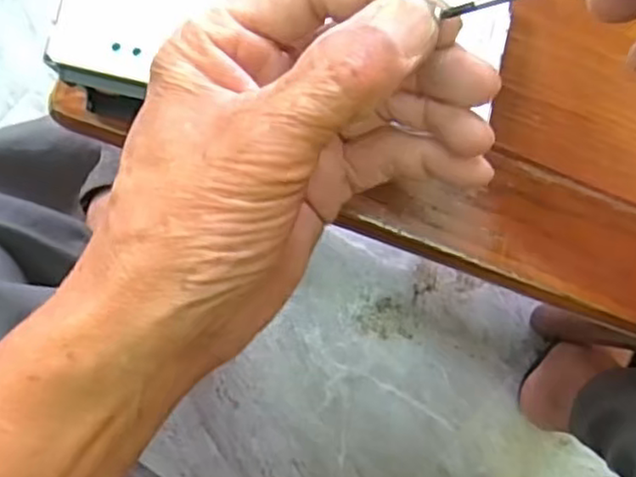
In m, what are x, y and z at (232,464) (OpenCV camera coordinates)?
(-0.089, 0.249, 0.745)

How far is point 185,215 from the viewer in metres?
0.192

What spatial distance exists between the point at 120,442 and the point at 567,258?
22.1 centimetres

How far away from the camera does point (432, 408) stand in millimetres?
741

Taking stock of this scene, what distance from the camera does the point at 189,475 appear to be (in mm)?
745

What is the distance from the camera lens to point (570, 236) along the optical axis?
1.071 ft

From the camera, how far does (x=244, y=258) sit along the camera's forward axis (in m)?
0.196

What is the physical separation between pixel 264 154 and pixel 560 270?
198mm

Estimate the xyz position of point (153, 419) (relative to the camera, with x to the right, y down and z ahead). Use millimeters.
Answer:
(-53, 61, 230)

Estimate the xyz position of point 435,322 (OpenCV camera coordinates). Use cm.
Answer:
(13.4, 9.5, 74.5)

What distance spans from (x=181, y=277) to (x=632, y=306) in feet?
0.772

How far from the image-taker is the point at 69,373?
0.667ft

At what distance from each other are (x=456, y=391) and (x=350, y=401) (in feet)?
0.392

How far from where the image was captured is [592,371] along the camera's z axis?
62.9 centimetres

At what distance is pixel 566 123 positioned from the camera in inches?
13.28

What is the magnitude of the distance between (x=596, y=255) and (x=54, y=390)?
24.9 centimetres

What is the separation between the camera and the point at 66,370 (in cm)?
20.3

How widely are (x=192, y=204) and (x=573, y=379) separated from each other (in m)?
0.545

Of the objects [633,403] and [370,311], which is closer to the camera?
[633,403]
